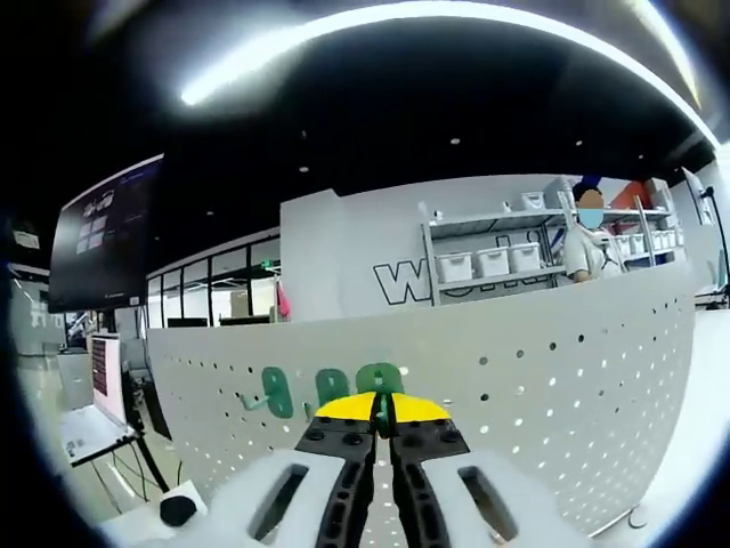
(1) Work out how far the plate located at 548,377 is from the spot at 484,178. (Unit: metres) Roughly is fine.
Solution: 3.1m.
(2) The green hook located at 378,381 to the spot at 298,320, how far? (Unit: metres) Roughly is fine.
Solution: 2.7m.
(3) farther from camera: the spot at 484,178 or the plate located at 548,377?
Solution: The spot at 484,178.
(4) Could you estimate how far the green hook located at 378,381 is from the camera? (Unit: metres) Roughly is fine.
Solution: 0.1m.
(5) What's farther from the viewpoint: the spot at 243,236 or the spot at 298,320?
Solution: The spot at 243,236.
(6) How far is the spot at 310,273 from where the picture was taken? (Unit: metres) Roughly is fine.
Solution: 2.7m.
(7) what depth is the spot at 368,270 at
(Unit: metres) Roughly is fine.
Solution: 2.8m.
